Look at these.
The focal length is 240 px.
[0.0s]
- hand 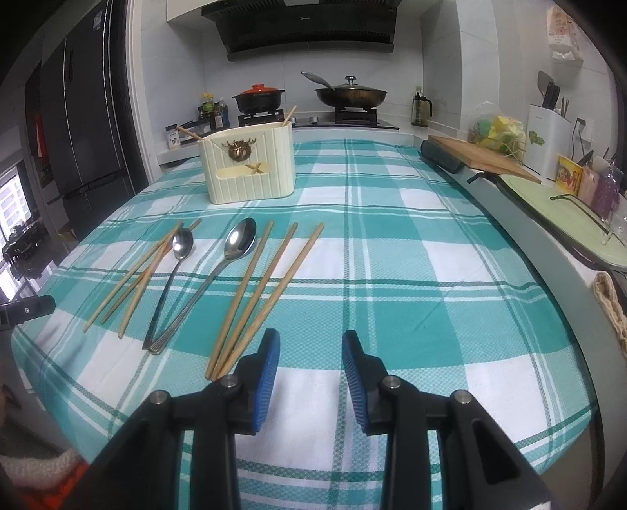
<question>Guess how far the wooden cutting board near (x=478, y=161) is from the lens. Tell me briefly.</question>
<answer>Looks like 35.1 centimeters.</answer>
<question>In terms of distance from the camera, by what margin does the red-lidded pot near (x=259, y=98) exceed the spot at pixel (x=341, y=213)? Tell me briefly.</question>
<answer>Close to 49.6 centimeters.</answer>
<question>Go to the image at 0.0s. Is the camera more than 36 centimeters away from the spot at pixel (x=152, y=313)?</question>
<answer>No</answer>
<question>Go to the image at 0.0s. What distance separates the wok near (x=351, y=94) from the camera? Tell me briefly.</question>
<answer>It's about 76.4 centimeters away.</answer>
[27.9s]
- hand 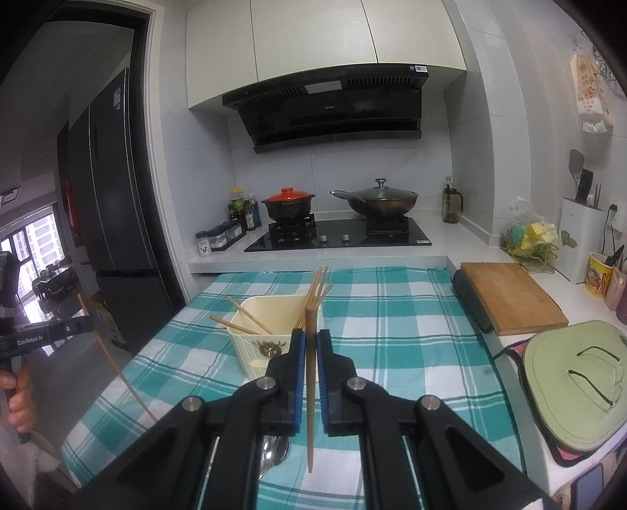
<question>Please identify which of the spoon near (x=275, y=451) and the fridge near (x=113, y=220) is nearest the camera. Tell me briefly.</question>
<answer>The spoon sits closer.</answer>
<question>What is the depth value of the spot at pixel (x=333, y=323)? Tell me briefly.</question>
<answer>58.3 centimeters from the camera.</answer>
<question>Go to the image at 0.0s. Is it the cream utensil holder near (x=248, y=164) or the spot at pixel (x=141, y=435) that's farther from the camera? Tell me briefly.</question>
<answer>the cream utensil holder near (x=248, y=164)</answer>
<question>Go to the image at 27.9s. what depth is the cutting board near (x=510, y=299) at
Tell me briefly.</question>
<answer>Estimated at 40.6 centimeters.</answer>
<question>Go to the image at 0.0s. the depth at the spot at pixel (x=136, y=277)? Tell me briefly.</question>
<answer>The spot at pixel (x=136, y=277) sits about 26.4 centimeters away.</answer>
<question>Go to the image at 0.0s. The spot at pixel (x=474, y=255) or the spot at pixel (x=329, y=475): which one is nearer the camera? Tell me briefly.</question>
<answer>The spot at pixel (x=329, y=475) is closer.</answer>
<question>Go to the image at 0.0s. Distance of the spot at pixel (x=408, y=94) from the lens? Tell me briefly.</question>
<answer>Around 99.6 centimeters.</answer>
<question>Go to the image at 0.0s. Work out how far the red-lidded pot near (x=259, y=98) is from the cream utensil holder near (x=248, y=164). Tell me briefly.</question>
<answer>Around 76.4 centimeters.</answer>
